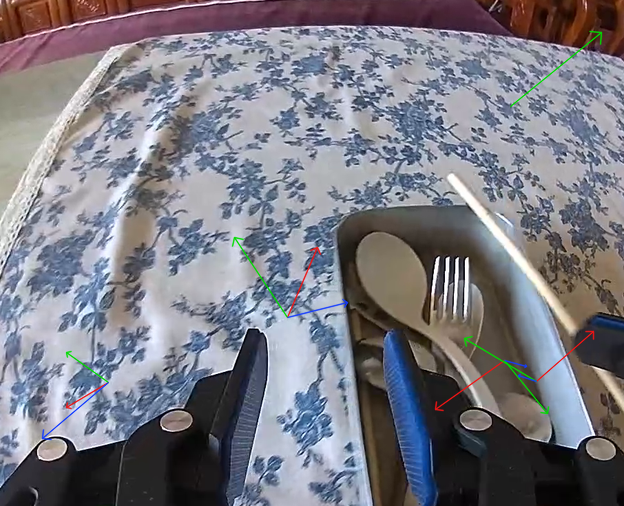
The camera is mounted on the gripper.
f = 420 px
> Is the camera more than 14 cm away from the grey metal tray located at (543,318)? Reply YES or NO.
YES
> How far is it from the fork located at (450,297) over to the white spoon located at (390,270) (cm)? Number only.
4.3
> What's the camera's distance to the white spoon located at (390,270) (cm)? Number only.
27.1
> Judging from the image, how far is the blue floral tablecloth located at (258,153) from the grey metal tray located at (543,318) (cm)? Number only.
29.1
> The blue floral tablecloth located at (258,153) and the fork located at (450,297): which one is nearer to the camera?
fork
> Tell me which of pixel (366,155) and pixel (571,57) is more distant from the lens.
pixel (571,57)
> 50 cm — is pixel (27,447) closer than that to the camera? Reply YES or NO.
YES
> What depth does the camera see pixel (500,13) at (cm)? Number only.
100.0
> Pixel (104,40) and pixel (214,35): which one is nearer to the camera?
pixel (214,35)
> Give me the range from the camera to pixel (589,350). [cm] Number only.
14.6
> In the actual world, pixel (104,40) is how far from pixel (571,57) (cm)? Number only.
110.2
